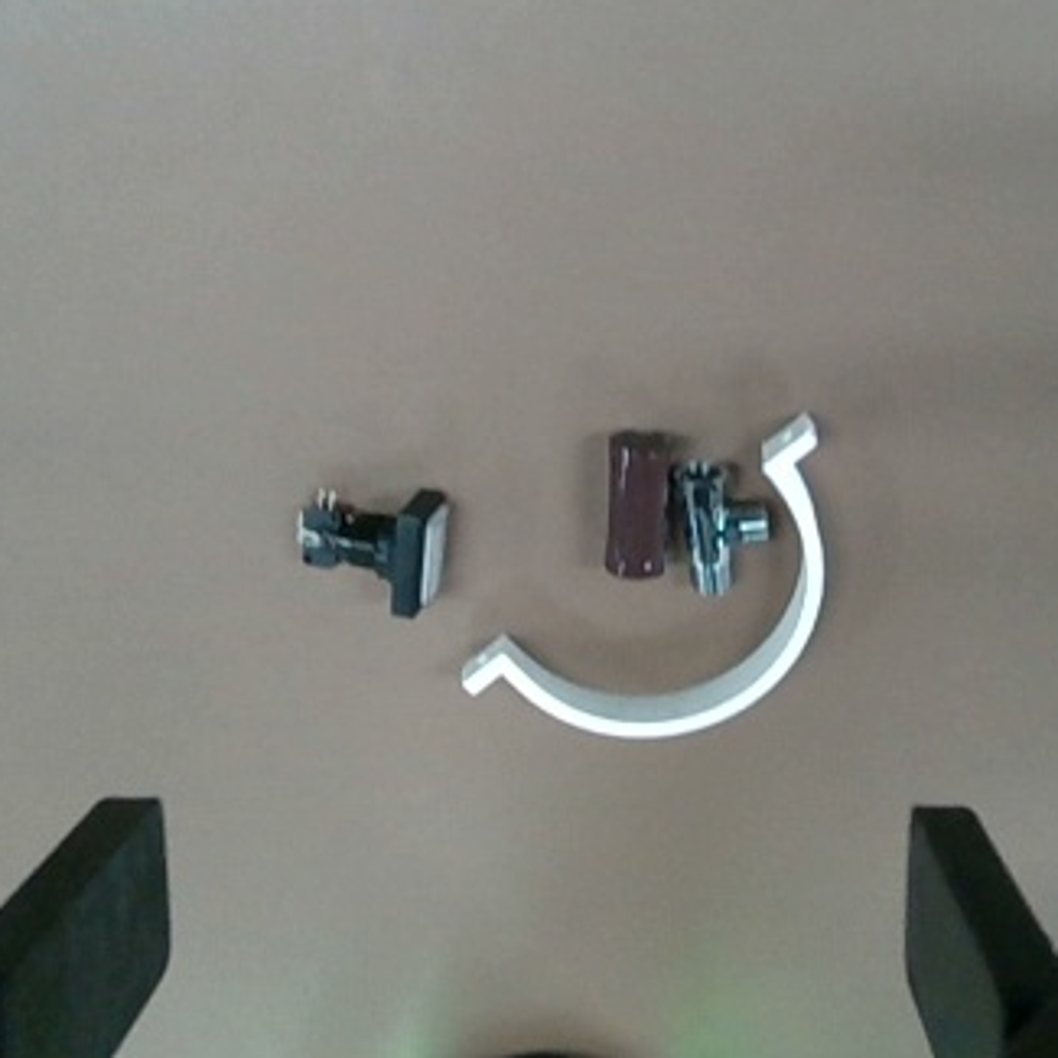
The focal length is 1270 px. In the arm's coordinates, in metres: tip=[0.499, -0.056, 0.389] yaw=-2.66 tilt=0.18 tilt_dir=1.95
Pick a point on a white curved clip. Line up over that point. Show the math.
White curved clip: at (646, 717)
Going straight down, the gripper lands at: (607, 300)
Offset right in the picture ≈ 0.015 m
Offset up in the picture ≈ -0.196 m
Picture right, in the arm's axes = (cos(yaw), sin(yaw)) = (cos(-2.66), sin(-2.66)) = (-0.886, -0.463)
Picture up, in the arm's axes = (-sin(yaw), cos(yaw)) = (0.463, -0.886)
Move = offset right * picture right + offset up * picture up = 0.015 * (-0.886, -0.463) + (-0.196) * (0.463, -0.886) = (-0.104, 0.167) m
Goal = tip + move = (0.499, -0.056) + (-0.104, 0.167) = (0.395, 0.111) m
Distance to move = sqrt((-0.104)^2 + 0.167^2) = 0.197 m
Lined up already (within 0.02 m)? 0.197 >= 0.02, so no
